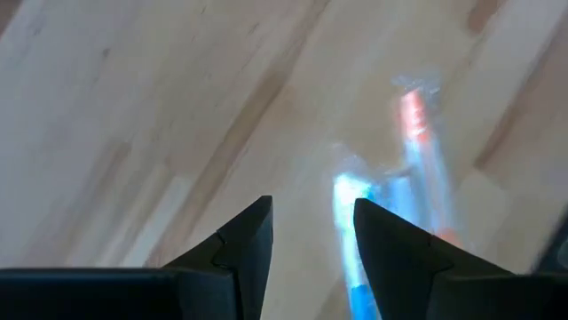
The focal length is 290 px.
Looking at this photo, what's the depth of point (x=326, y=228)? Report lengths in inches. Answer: Close to 6.0 inches.
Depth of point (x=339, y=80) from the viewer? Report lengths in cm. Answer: 14.0 centimeters.
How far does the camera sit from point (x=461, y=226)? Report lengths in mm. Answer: Roughly 178 millimeters from the viewpoint.
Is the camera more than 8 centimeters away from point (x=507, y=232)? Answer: Yes.
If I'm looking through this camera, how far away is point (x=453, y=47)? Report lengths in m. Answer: Point (x=453, y=47) sits about 0.154 meters away.
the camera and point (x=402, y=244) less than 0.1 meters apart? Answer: Yes.
